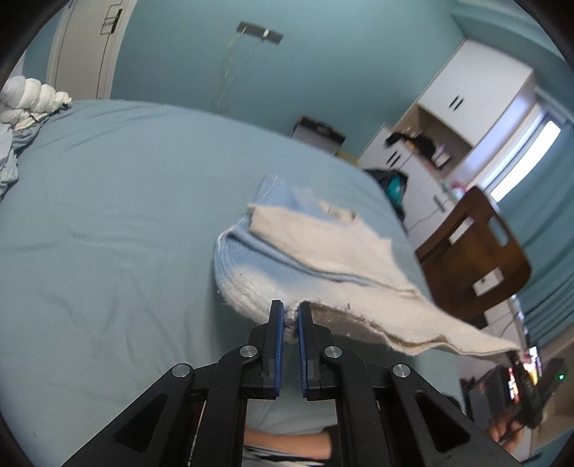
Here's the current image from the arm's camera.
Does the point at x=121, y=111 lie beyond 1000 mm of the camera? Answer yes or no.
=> No
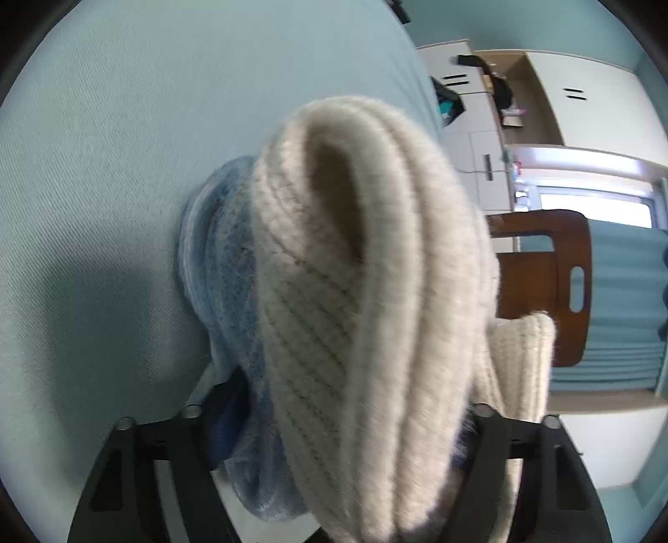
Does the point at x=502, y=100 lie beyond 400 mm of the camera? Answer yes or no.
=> Yes
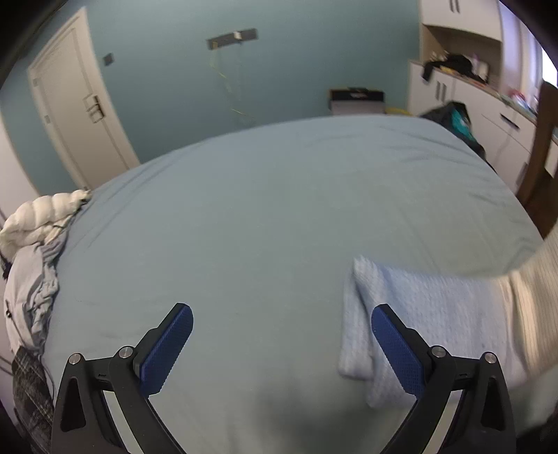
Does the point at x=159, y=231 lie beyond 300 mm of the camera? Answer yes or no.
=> Yes
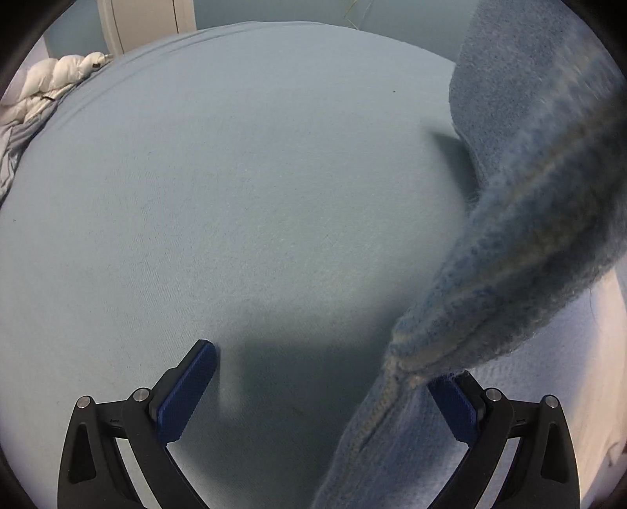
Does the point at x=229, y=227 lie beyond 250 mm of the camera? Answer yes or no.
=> No
